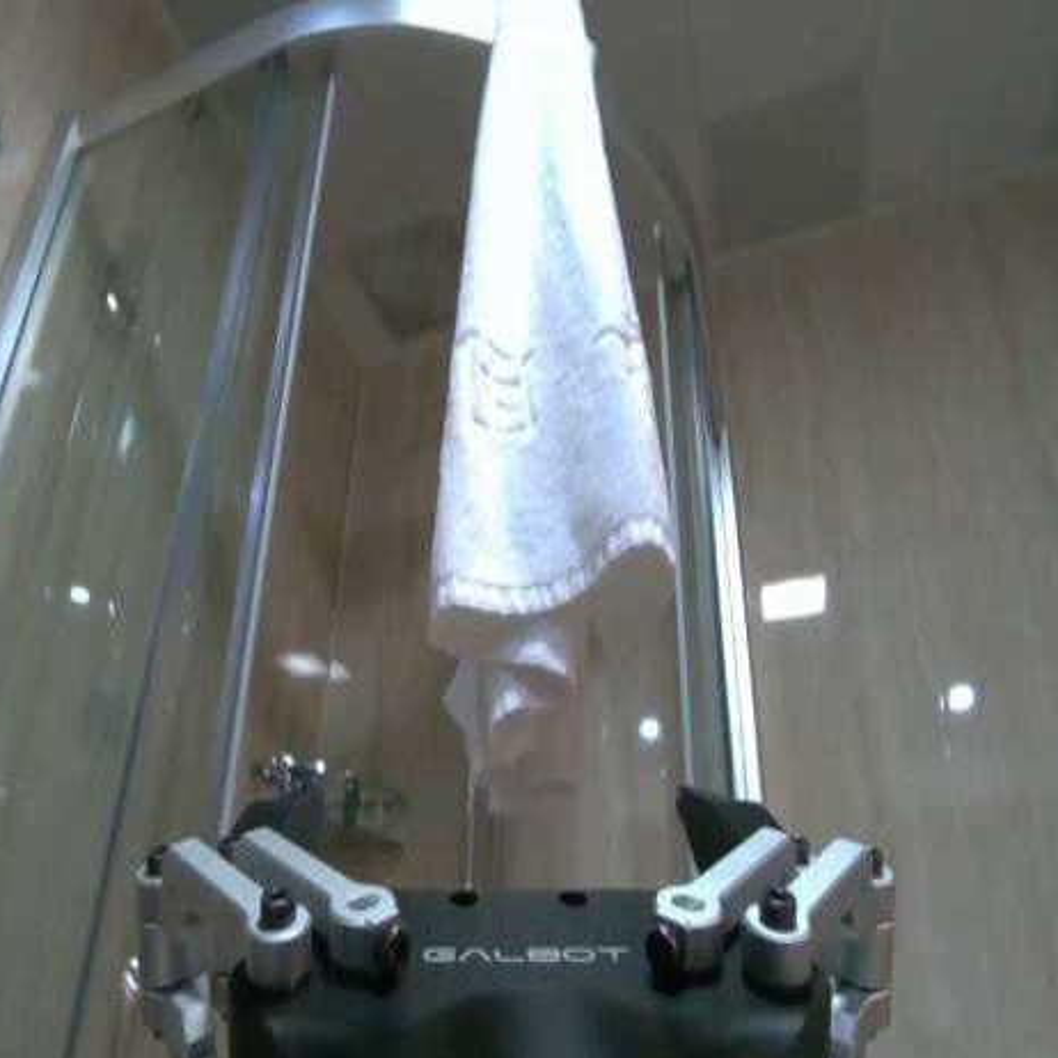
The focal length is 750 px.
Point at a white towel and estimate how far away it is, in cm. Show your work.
Position in the image: (555, 550)
Opposite edges: (449, 399), (654, 410)
Size in pixels = √((654 − 449)² + (410 − 399)²) = 205 px
Physical size ≈ 17.6 cm
Depth = focal length × physical size / size in pixels = 750 × 17.6 / 205 = 64.4 cm
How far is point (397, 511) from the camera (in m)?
1.72
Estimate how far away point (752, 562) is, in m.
1.36
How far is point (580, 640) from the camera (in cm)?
57.7
